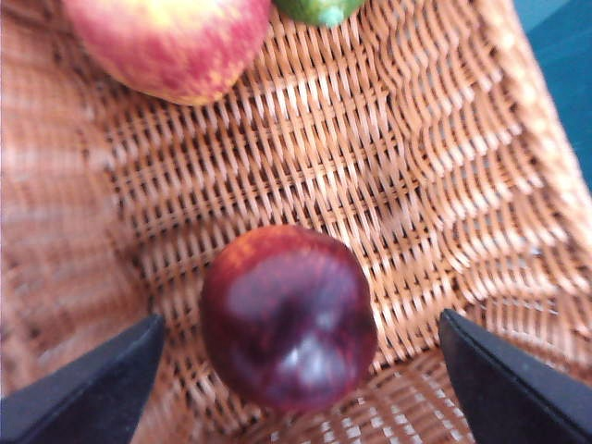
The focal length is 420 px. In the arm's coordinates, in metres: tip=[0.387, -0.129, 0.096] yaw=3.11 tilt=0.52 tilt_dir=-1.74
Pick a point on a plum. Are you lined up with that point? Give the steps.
Plum: at (289, 317)
Going straight down, the gripper lands at: (306, 323)
Gap right in the picture ≈ -0.005 m
Gap up in the picture ≈ 0.002 m
Picture right, in the arm's axes = (cos(yaw), sin(yaw)) = (cos(3.11), sin(3.11)) = (-1.000, 0.032)
Picture up, in the arm's axes = (-sin(yaw), cos(yaw)) = (-0.032, -1.000)
Move = gap right · picture right + gap up · picture up = -0.005 · (-1.000, 0.032) + 0.002 · (-0.032, -1.000) = (0.005, -0.002) m
New position = tip + move = (0.387, -0.129) + (0.005, -0.002) = (0.392, -0.131) m
Distance to move = √(0.005² + (-0.002)²) = 0.005 m
Lined up (within 0.02 m)? 0.005 < 0.02, so yes
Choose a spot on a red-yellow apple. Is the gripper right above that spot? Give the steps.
Red-yellow apple: at (171, 42)
Going straight down, the gripper lands at: (306, 323)
Gap right in the picture ≈ -0.042 m
Gap up in the picture ≈ 0.086 m
Picture right, in the arm's axes = (cos(yaw), sin(yaw)) = (cos(3.11), sin(3.11)) = (-1.000, 0.032)
Picture up, in the arm's axes = (-sin(yaw), cos(yaw)) = (-0.032, -1.000)
Move = gap right · picture right + gap up · picture up = -0.042 · (-1.000, 0.032) + 0.086 · (-0.032, -1.000) = (0.039, -0.087) m
New position = tip + move = (0.387, -0.129) + (0.039, -0.087) = (0.426, -0.216) m
Distance to move = √(0.039² + (-0.087)²) = 0.095 m
Lined up (within 0.02 m)? 0.095 ≥ 0.02, so no
